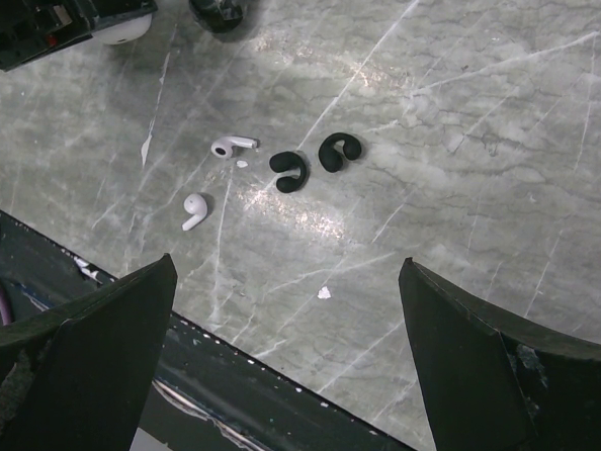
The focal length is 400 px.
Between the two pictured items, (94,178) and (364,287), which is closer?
(364,287)

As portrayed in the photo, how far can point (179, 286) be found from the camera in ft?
1.041

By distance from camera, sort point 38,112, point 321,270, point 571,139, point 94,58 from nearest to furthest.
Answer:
point 571,139 < point 321,270 < point 94,58 < point 38,112

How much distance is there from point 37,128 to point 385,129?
1.018ft

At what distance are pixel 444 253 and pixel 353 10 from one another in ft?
0.515

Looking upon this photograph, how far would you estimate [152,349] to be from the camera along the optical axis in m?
0.129

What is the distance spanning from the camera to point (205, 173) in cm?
29.4

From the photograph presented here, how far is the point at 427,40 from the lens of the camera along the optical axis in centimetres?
22.6

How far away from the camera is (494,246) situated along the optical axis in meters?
0.228

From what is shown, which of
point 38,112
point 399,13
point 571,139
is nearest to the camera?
point 571,139

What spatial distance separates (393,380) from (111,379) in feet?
0.670

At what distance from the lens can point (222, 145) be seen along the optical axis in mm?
269

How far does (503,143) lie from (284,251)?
0.151 m

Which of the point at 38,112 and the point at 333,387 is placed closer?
the point at 333,387

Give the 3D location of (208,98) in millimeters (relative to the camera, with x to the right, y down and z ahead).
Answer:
(-66, -91, 284)

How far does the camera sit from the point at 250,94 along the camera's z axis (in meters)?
0.272

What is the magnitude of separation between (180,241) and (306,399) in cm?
15.2

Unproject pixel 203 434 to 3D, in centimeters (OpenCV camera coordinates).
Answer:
(-7.9, 17.0, 32.3)

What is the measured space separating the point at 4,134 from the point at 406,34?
1.216 feet

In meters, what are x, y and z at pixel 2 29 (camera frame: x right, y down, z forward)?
(-0.161, -0.106, 0.211)

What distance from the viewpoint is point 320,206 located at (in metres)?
0.264

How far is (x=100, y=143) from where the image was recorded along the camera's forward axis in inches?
12.91

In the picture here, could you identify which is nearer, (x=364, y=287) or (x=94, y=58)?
(x=364, y=287)
